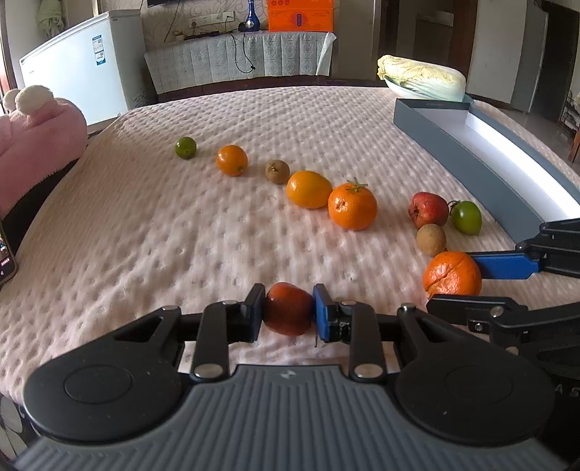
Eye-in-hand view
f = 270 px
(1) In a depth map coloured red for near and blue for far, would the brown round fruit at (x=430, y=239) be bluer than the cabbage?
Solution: no
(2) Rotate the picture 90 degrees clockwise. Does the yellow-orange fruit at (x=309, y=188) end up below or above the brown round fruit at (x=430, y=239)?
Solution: above
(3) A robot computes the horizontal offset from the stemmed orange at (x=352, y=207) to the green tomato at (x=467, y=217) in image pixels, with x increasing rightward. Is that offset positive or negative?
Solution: positive
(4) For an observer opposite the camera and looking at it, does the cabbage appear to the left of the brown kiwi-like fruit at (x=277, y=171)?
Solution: yes
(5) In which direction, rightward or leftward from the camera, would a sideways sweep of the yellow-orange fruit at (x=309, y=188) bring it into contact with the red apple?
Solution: rightward
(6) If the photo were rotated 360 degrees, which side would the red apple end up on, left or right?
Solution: right
